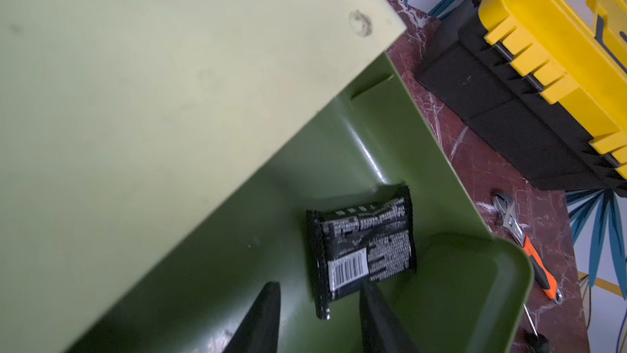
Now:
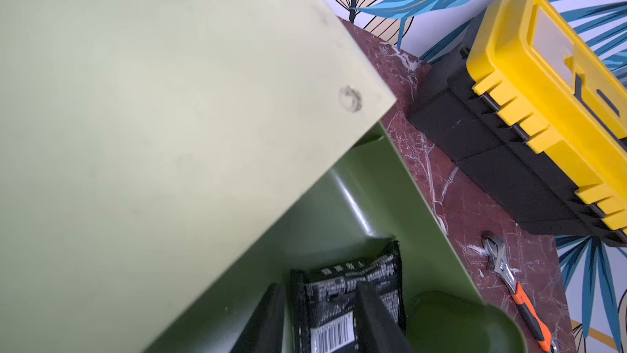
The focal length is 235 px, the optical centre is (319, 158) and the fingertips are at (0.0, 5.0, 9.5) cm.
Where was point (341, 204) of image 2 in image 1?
[352, 152]
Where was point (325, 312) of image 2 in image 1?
[340, 247]
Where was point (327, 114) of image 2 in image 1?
[337, 38]
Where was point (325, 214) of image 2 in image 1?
[338, 161]
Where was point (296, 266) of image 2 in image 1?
[311, 208]
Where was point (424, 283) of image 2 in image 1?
[433, 226]
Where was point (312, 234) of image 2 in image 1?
[326, 180]
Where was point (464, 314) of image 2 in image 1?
[473, 250]
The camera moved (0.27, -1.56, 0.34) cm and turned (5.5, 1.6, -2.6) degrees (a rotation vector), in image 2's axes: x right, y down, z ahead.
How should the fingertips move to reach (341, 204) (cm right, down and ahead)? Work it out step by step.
Same point in image 1: (352, 152)
Lens distortion: small, but non-square pixels can throw off triangulation
Estimated depth ≈ 14.9 cm
Right of the camera ≈ 1.4 cm
Down from the camera ≈ 2.7 cm
From the fingertips = (right, down, depth) - fingertips = (1.4, 2.7, 14.9) - (0.0, 5.0, 9.5) = (1.4, -2.3, 5.4) cm
Would the fingertips close on that exact spot? no
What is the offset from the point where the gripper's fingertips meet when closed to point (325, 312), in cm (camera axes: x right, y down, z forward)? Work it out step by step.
Same point in image 1: (340, 247)
Lens distortion: small, but non-square pixels can throw off triangulation
Estimated depth ≈ 12.1 cm
Right of the camera ≈ 0.3 cm
Down from the camera ≈ 7.5 cm
From the fingertips = (right, down, depth) - fingertips = (0.3, 7.5, 12.1) - (0.0, 5.0, 9.5) = (0.3, 2.5, 2.6) cm
Would the fingertips close on that exact spot? no
